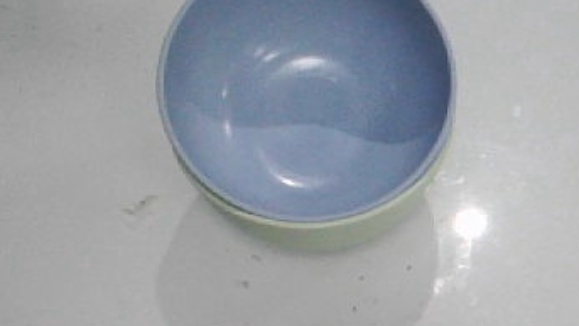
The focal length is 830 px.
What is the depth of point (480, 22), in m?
0.50
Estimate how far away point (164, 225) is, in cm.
43.2
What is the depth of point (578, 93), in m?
0.47
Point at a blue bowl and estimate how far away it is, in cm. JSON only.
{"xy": [308, 63], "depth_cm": 43.0}
